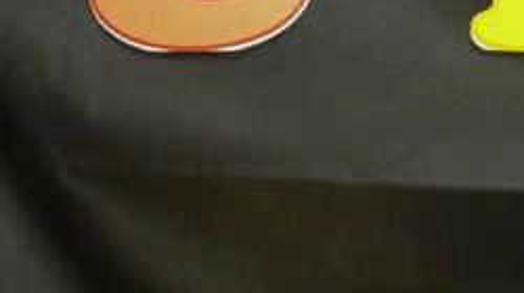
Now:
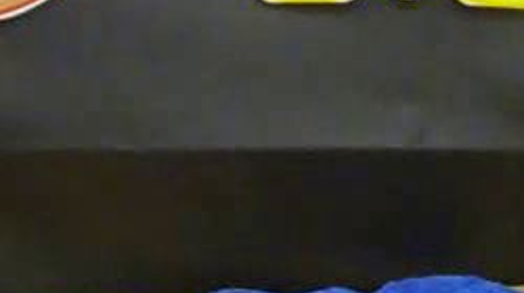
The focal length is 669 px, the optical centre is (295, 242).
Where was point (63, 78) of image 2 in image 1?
[294, 111]
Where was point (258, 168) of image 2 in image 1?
[474, 205]
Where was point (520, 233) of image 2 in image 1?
out of view
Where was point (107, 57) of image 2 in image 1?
[336, 94]
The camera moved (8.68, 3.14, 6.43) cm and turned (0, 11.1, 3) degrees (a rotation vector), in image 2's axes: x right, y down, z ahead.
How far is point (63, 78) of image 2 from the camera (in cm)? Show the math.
Match in image 1: (294, 111)
Lens distortion: too large to triangulate
Estimated depth ≈ 62.6 cm
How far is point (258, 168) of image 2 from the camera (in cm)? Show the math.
Match in image 1: (474, 205)
Lens distortion: too large to triangulate
Estimated depth ≈ 65.7 cm
